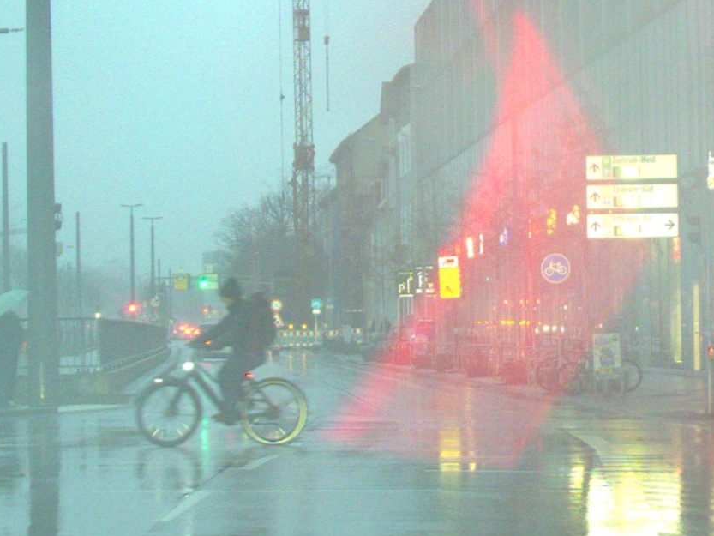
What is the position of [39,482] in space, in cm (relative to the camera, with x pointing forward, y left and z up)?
(4458, 484, -324)

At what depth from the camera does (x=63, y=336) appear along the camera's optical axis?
45648mm

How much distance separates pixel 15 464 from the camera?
39571mm

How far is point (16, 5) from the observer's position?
39471 mm

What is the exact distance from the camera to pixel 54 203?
45.5 metres

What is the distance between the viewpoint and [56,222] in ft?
150

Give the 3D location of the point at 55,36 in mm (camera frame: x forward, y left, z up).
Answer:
(45913, 4704, 3573)

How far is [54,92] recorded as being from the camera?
1807 inches

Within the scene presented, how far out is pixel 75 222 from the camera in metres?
45.8

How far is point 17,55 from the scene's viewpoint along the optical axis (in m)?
39.8

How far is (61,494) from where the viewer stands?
45.3 m

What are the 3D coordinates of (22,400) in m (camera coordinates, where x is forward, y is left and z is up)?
(44.67, 5.08, -2.00)
